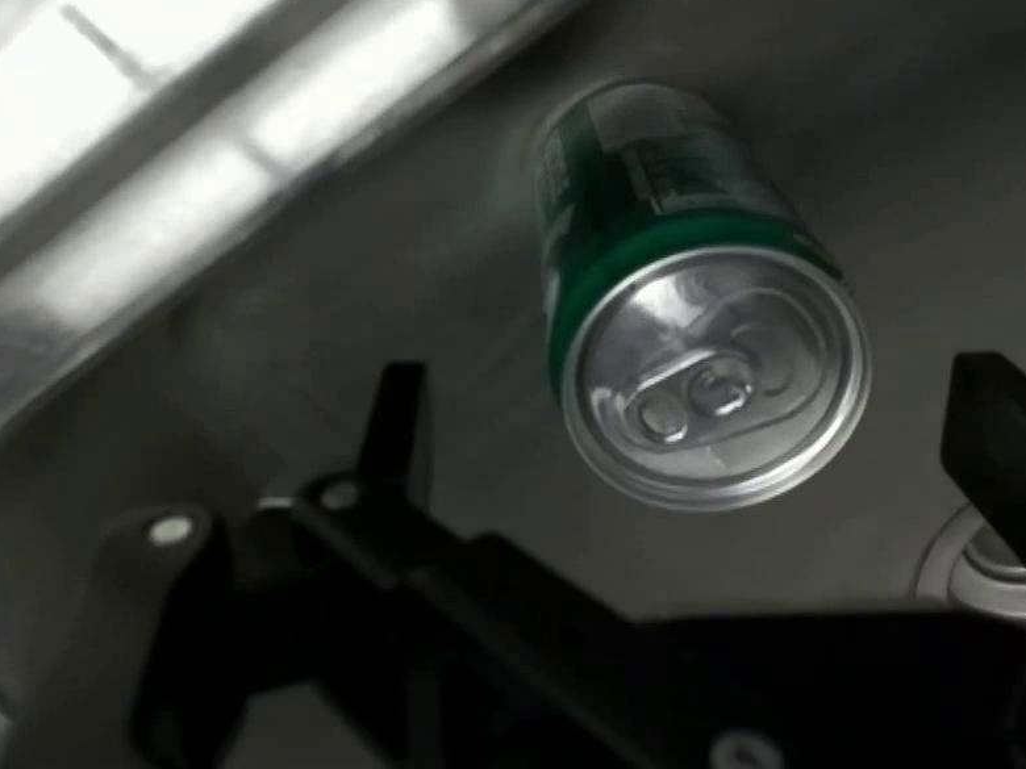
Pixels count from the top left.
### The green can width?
49 millimetres

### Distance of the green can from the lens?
163 millimetres

